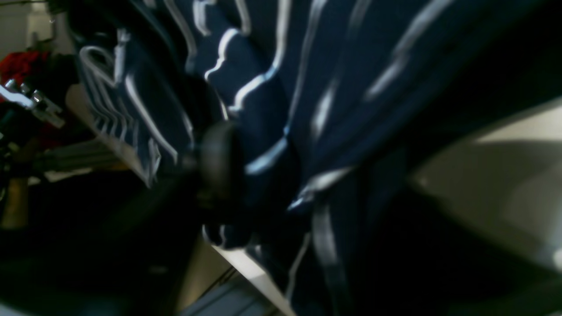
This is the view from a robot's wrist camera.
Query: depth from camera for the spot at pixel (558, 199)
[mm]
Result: 57
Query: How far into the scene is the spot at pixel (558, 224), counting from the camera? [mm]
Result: 58
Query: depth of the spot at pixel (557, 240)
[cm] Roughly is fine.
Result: 6
